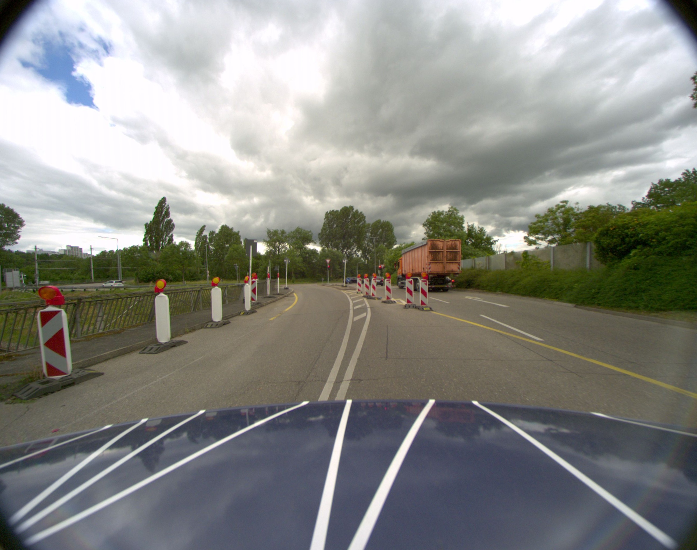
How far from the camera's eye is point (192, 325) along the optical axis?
795cm

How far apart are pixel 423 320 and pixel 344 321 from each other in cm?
285

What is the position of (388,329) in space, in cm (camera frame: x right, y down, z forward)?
(120, 162, 763)

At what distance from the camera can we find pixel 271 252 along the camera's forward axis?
70.7 m

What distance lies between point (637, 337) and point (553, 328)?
1574 mm

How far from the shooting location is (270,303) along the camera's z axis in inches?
542

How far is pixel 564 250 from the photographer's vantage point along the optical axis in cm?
1205

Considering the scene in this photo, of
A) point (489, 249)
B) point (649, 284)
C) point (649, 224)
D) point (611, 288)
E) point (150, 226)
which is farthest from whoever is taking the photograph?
point (150, 226)

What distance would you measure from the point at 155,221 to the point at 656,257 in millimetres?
103886

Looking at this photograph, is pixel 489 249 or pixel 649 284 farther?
pixel 489 249

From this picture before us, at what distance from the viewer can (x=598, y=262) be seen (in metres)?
9.58

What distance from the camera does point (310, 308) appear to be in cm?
1189

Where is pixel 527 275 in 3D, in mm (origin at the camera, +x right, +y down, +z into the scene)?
(10055, -142, 13868)

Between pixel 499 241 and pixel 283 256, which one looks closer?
pixel 499 241

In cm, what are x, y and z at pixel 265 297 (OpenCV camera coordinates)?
(-583, 135, 1693)

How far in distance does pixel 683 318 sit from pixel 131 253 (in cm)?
7255

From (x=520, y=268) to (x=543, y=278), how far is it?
3376 mm

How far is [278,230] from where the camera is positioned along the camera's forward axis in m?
72.7

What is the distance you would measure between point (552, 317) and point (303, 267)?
62400mm

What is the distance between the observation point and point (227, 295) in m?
12.5

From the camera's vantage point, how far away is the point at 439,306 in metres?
12.3

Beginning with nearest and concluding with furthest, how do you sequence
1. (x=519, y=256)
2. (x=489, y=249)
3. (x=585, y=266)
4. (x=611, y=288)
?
(x=611, y=288) → (x=585, y=266) → (x=519, y=256) → (x=489, y=249)

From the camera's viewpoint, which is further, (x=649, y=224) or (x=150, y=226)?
(x=150, y=226)
